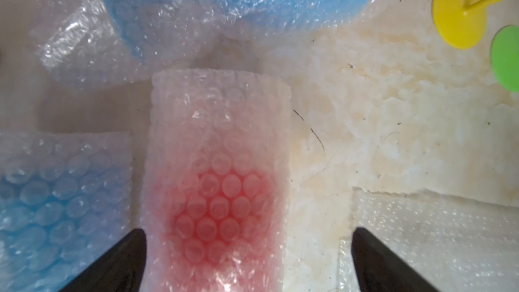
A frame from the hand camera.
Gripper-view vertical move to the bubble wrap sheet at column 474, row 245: down
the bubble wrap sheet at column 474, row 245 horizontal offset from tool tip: right 24.9 cm
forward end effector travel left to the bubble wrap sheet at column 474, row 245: 8.6 cm
